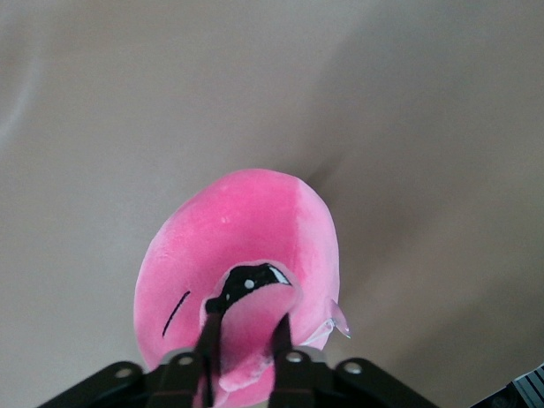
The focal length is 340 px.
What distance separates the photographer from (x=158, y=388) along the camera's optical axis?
100 millimetres

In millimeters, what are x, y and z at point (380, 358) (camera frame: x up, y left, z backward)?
(-335, -234, -734)

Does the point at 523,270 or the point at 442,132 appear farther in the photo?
the point at 523,270

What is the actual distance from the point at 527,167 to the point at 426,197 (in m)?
0.159

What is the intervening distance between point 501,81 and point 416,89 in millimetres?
119

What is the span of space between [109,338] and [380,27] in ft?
2.659

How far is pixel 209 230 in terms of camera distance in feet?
0.582

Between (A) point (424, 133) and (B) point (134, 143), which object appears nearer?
(A) point (424, 133)

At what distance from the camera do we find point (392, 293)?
0.661m

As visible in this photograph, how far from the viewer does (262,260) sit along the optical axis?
16.3 cm

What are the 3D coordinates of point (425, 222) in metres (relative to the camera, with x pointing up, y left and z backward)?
(-0.033, -0.267, -0.594)

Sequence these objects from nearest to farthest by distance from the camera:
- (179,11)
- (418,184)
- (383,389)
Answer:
1. (383,389)
2. (179,11)
3. (418,184)

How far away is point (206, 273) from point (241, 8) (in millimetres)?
437

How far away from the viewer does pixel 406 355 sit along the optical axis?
0.724 metres

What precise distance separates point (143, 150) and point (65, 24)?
212 millimetres

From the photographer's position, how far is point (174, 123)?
0.554 meters

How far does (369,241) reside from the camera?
0.617 metres

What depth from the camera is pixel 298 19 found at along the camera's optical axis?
0.481 metres

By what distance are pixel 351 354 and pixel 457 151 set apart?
47.0cm

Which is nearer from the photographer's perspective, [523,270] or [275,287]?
[275,287]

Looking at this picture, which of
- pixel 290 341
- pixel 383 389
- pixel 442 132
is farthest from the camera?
pixel 442 132

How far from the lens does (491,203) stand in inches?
22.46

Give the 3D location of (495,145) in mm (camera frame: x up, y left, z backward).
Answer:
(92, -349, -530)
